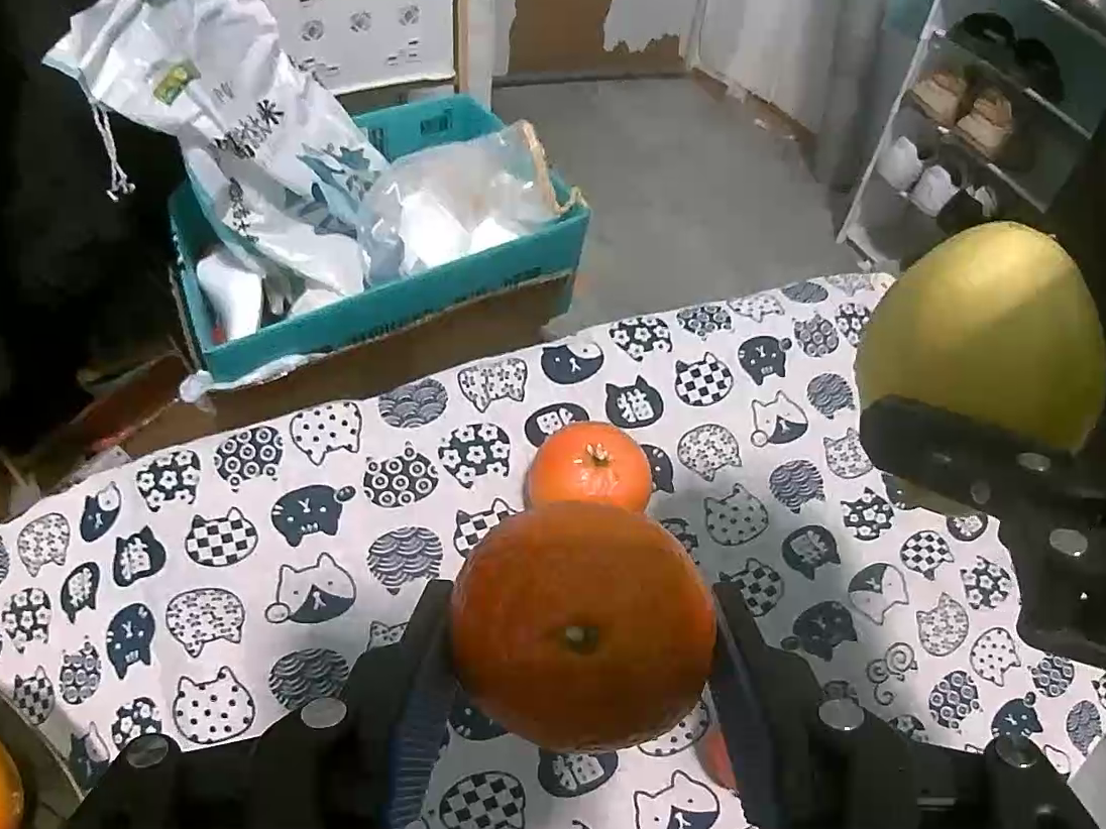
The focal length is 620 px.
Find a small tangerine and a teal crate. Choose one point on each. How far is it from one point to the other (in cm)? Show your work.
Small tangerine: pixel (590, 466), depth ≈ 30.6 cm
Teal crate: pixel (402, 305), depth ≈ 46.9 cm
Gap across the image ≈ 18.7 cm
Depth gap = 46.9 - 30.6 = 16.3 cm
Distance = sqrt(gap across the image^2 + depth gap^2) = sqrt(18.7^2 + 16.3^2) = 24.8 cm
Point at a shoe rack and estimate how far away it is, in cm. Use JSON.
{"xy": [1005, 89], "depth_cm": 74.4}
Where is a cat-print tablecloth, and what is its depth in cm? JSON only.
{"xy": [259, 562], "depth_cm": 28.9}
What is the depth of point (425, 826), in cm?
23.4
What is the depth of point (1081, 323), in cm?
11.3
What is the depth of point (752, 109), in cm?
155.7
